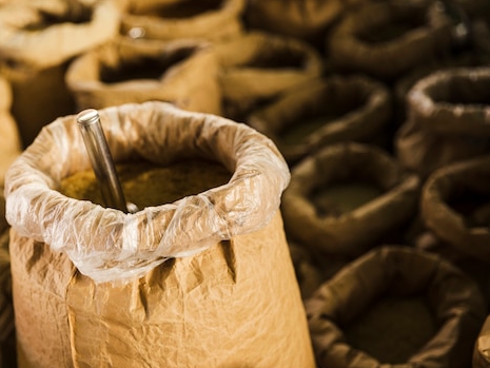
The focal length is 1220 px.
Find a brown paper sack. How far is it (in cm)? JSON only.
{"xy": [397, 326], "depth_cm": 183.7}
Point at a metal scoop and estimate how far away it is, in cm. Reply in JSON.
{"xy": [101, 159], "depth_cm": 142.3}
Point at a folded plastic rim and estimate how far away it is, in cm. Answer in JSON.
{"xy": [148, 226], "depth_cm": 132.7}
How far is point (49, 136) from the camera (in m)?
1.530
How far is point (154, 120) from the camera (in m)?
1.558
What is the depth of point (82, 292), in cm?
137.2
